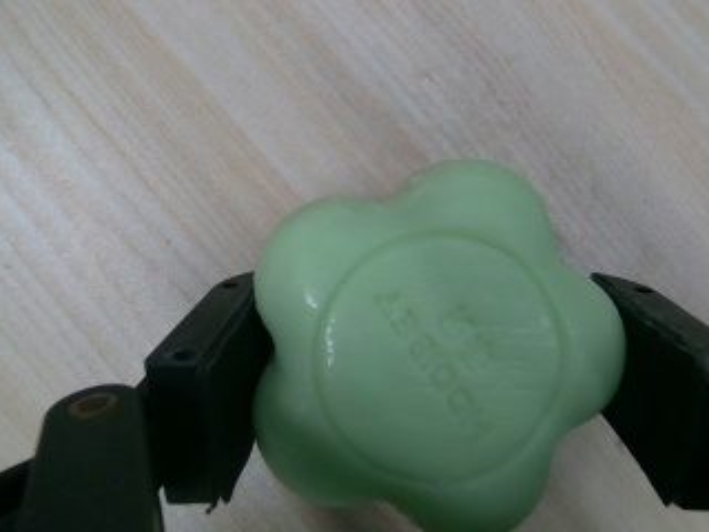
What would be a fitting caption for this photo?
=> A robot gripper holds a green flower-shaped item over a wood-grain surface.
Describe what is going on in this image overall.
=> A pale green, flower-shaped object with rounded lobes sits between two black gripper fingers. Its face has a raised or engraved circle with lettering inside it. The surface behind it is light-coloured with a wood-grain pattern.
Compare the depth of the spot at (559, 67) and the green flower-shaped soap bar located at (433, 342); which is closer to the camera?
=> the green flower-shaped soap bar located at (433, 342)
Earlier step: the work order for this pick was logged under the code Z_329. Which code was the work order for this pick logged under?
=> Z_329
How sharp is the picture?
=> The picture is somewhat soft and low in resolution.
Compare the spot at (663, 105) with the spot at (282, 333): which one is closer to the camera?
=> the spot at (282, 333)
Please report the distance between the lens and the spot at (238, 174). (in cm) No need to be exact.
=> 11 cm
